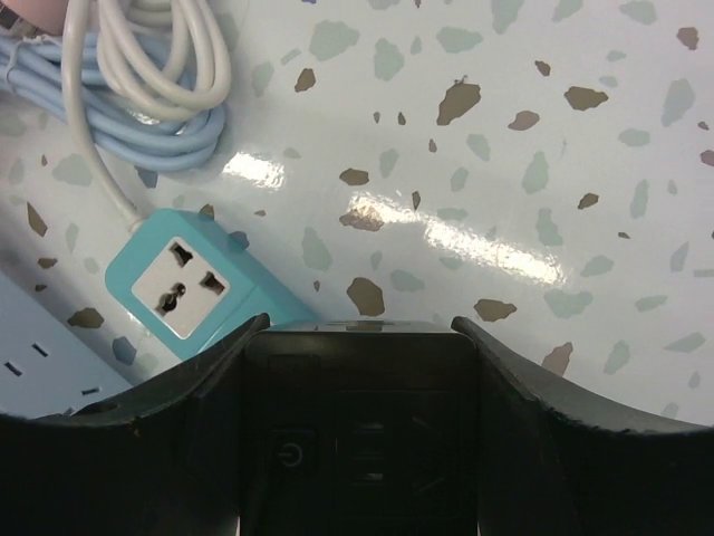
* **camera range to the point at x=386, y=276:** 21.5 cm
* **viewer distance to the point at x=433, y=307:** 21.4 cm
* **measured depth of the point at x=359, y=147:** 21.1 cm
* **direct distance the point at x=386, y=276–the point at x=359, y=147:** 6.3 cm
* **the point at x=411, y=511 z-depth:** 10.3 cm
